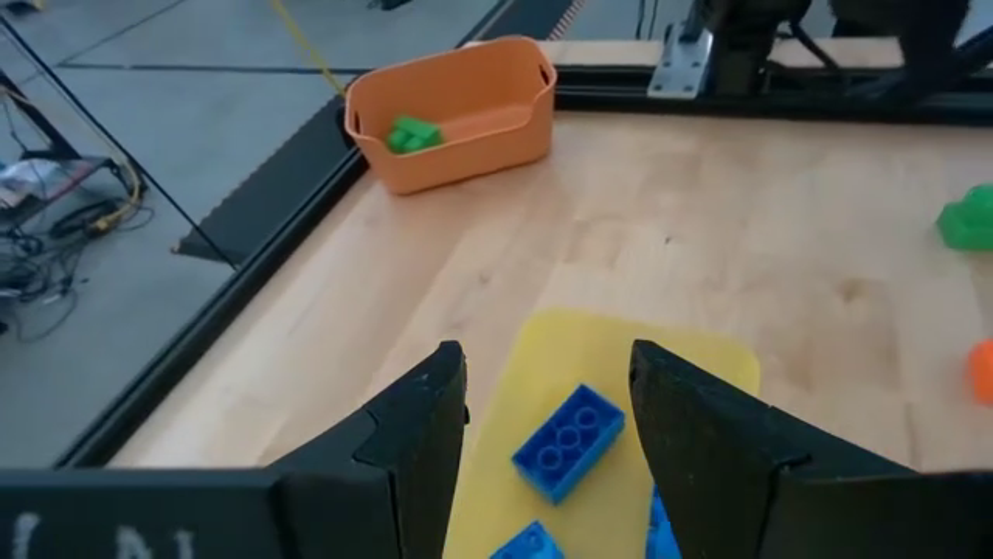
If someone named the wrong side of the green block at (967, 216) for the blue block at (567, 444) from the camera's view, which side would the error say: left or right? right
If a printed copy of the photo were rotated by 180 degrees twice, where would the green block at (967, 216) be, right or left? right
